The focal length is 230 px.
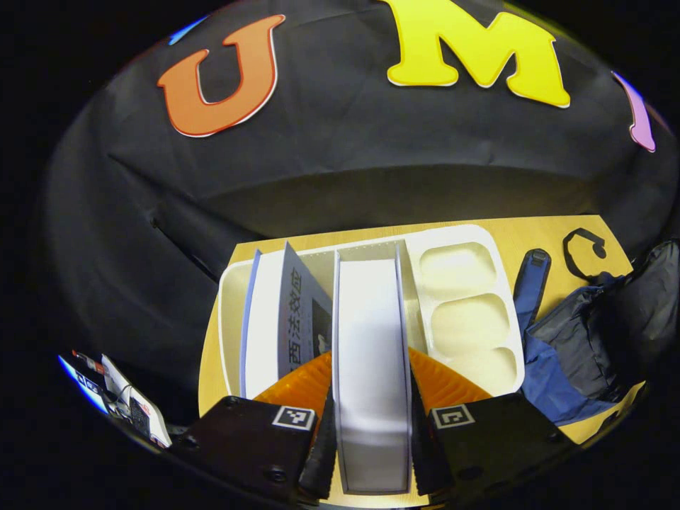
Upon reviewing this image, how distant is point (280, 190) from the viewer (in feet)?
1.453

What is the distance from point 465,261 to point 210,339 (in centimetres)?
55.9

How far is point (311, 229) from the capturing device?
0.547 m

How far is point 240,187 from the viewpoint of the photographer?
43.7 centimetres

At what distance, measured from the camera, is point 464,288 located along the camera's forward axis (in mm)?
211

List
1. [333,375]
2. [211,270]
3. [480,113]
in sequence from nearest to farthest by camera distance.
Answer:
[333,375], [480,113], [211,270]

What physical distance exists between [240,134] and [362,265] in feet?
1.269

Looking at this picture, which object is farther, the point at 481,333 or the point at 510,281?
the point at 510,281

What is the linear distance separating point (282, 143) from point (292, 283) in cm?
31.4

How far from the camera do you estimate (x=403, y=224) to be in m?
0.503

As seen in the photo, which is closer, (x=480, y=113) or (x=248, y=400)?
(x=248, y=400)

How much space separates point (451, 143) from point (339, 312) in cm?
38.0

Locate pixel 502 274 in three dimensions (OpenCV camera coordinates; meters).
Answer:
(0.174, 0.024, 0.195)

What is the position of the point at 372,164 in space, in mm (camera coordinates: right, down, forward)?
(55, -189, 378)

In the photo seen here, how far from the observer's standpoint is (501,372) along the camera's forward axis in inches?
6.11

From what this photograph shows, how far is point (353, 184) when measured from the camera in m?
0.419

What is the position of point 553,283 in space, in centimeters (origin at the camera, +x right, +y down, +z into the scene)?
(43.7, 6.8, 30.3)

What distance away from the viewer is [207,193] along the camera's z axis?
1.469 feet

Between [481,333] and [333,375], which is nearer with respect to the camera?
[333,375]

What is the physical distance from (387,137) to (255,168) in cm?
26.2

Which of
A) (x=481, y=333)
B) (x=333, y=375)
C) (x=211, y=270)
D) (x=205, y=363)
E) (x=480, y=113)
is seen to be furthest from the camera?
(x=211, y=270)

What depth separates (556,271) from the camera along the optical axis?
315 mm

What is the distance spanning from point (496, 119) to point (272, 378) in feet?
1.606
